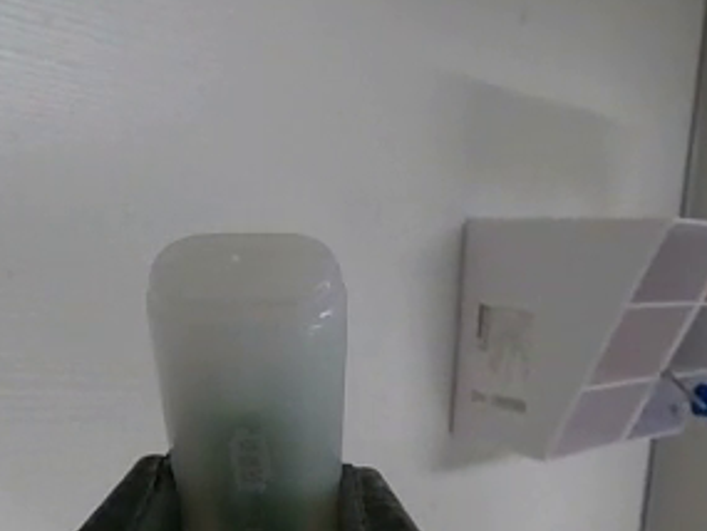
Estimate, in the real 3D scene, the distance from the surface at (x=125, y=318) to the surface at (x=355, y=90).
Roughly 18.7 centimeters.
I want to know how far the surface at (x=370, y=137) is from the surface at (x=130, y=160).
Roughly 16.1 centimeters.
Of the surface at (x=370, y=137) and the surface at (x=28, y=311), which has the smaller depth?
The surface at (x=28, y=311).
Report the depth value at the surface at (x=430, y=13).
Roughly 57.9 centimeters.
